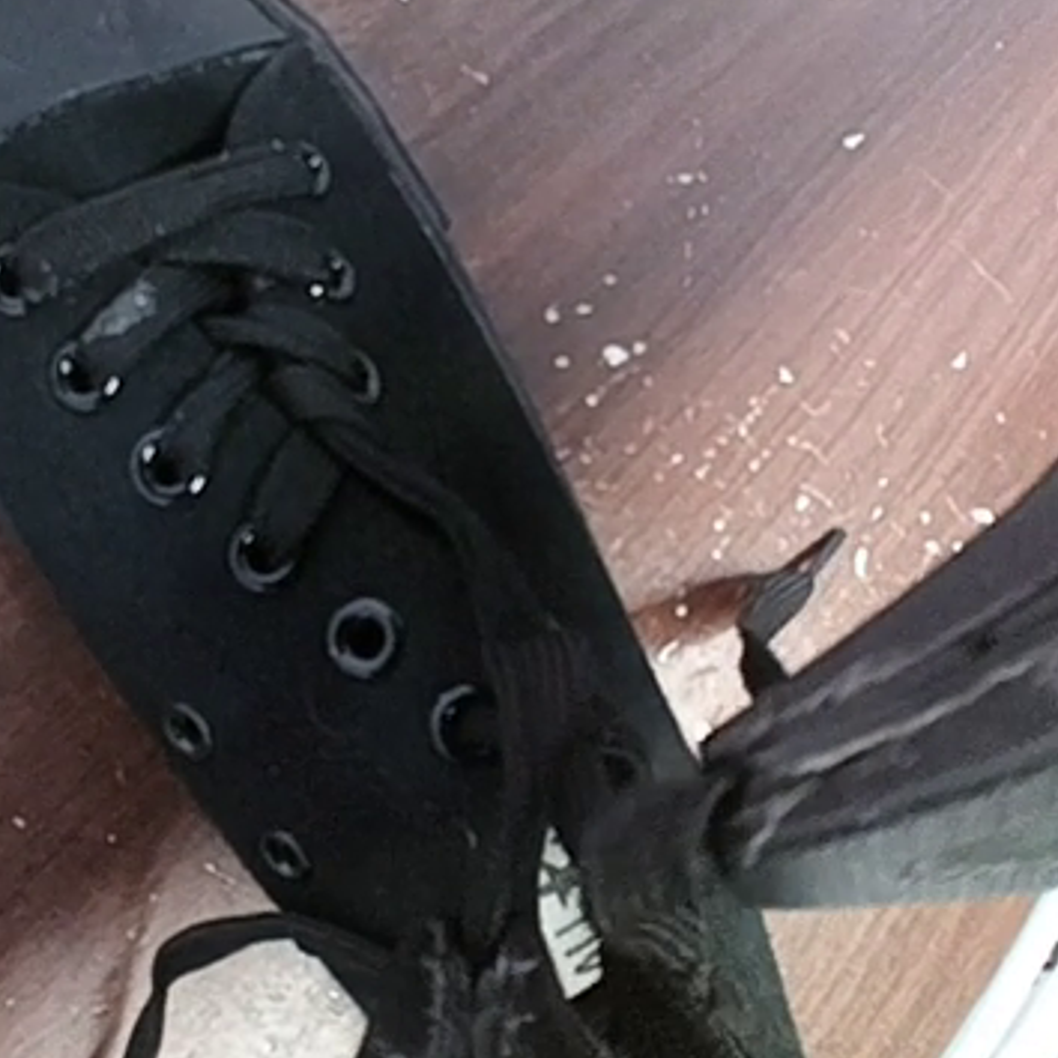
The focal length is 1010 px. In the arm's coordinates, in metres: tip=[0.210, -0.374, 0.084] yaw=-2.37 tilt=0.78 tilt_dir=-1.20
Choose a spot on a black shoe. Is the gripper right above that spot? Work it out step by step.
Black shoe: pixel (186, 315)
Going straight down, the gripper lands at: (315, 859)
Error right in the image: about -0.030 m
Error up in the image: about 0.075 m
Image right, in the arm's axes = (cos(yaw), sin(yaw)) = (cos(-2.37), sin(-2.37)) = (-0.717, -0.697)
Image up, in the arm's axes = (-sin(yaw), cos(yaw)) = (0.697, -0.717)
Move = error right * image right + error up * image up = -0.030 * (-0.717, -0.697) + 0.075 * (0.697, -0.717) = (0.074, -0.033) m
Goal = tip + move = (0.210, -0.374) + (0.074, -0.033) = (0.284, -0.407) m
Length of the move = sqrt(0.074^2 + (-0.033)^2) = 0.081 m
Lined up (within 0.02 m)? 0.081 >= 0.02, so no
